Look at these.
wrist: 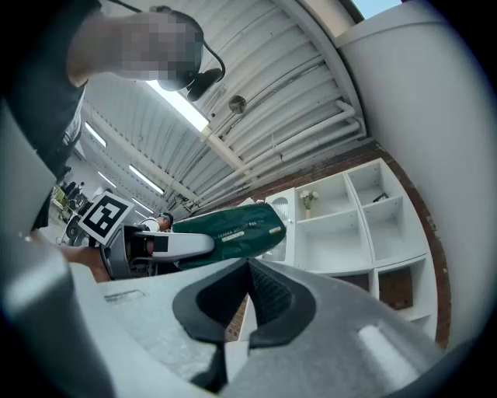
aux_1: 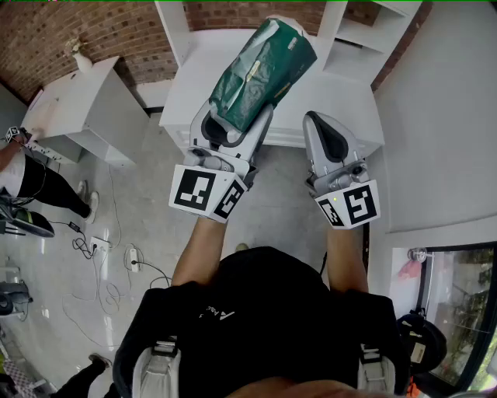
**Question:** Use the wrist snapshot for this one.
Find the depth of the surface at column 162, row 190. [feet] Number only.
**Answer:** 10

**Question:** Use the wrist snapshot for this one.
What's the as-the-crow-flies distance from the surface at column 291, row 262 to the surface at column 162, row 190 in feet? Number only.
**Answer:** 12

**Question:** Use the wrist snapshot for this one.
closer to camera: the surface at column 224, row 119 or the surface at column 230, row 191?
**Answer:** surface at column 224, row 119

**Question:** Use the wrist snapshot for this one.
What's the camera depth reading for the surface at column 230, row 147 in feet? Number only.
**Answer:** 7

